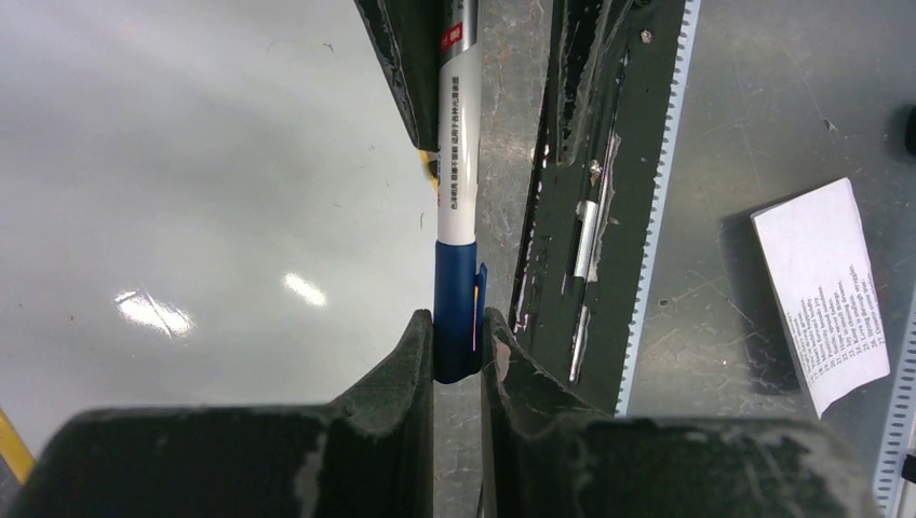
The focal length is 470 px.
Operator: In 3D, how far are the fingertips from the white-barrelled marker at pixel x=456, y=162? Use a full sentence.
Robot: The distance from the fingertips to the white-barrelled marker at pixel x=456, y=162 is 57 mm.
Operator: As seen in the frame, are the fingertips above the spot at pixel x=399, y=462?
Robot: Yes.
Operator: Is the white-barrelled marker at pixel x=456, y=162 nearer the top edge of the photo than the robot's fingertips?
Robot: Yes.
